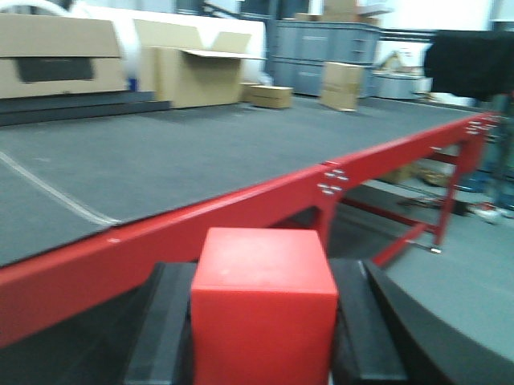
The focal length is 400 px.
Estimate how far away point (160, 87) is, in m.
1.671
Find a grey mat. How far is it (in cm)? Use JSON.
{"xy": [161, 161], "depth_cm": 101.8}
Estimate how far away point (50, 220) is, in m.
0.675
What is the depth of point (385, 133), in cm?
148.7
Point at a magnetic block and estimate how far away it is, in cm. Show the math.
Location: (263, 309)
Edges: (190, 306), (336, 306)
Apparent size = 336 − 190 = 146 px
True size ≈ 3.4 cm
Distance = focal length × true size ÷ apparent size = 400 × 3.4 ÷ 146 = 9.3 cm
